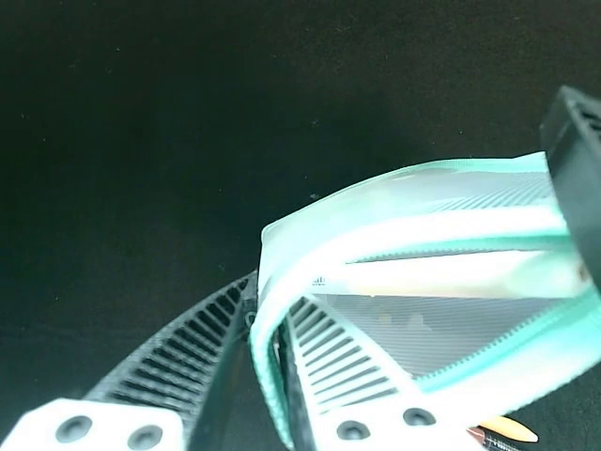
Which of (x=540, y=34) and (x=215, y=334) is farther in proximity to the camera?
(x=540, y=34)

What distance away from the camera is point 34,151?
0.25m

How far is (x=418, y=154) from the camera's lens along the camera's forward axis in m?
0.25

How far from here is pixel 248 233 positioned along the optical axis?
0.25 metres

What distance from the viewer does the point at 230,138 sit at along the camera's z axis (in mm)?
247

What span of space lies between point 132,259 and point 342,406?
0.20 metres

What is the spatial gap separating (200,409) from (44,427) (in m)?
0.03

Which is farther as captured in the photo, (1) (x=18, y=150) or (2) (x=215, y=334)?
(1) (x=18, y=150)

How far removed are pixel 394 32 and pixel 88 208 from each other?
0.681 ft

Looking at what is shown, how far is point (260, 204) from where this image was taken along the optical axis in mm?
247

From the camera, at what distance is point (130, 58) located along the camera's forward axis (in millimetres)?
246

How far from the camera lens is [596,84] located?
0.25 m

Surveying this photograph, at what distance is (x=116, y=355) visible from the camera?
251 millimetres

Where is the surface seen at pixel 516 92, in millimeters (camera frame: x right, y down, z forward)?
(128, -79, 251)

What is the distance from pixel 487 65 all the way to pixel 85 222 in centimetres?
25.4

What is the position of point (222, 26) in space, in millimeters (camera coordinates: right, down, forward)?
(-46, -116, 248)

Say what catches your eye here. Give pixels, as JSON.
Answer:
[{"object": "black block", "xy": [575, 151]}]
